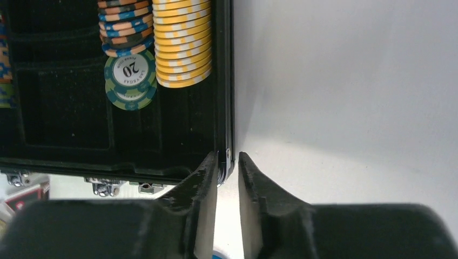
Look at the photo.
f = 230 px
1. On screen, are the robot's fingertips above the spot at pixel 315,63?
No.
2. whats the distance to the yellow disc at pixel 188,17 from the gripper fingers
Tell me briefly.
3.6in, roughly.
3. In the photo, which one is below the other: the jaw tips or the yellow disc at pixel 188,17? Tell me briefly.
The jaw tips appear below the yellow disc at pixel 188,17 in the photo.
